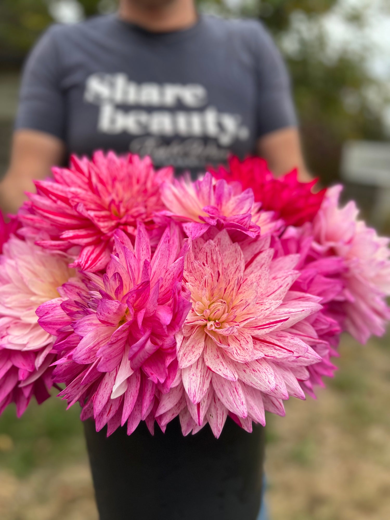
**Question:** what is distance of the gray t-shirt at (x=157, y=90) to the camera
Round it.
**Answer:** From the viewpoint of this photo, the gray t-shirt at (x=157, y=90) is 133 cm away.

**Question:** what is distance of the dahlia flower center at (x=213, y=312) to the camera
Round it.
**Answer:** From the viewpoint of this photo, the dahlia flower center at (x=213, y=312) is 70 cm away.

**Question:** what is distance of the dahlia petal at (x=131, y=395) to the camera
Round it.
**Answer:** From the viewpoint of this photo, the dahlia petal at (x=131, y=395) is 67 cm away.

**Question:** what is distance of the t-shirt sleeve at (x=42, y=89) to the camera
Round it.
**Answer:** From the viewpoint of this photo, the t-shirt sleeve at (x=42, y=89) is 127 cm away.

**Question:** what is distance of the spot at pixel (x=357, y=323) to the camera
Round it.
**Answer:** From the viewpoint of this photo, the spot at pixel (x=357, y=323) is 82 cm away.

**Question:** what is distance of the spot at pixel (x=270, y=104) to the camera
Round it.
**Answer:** From the viewpoint of this photo, the spot at pixel (x=270, y=104) is 134 cm away.

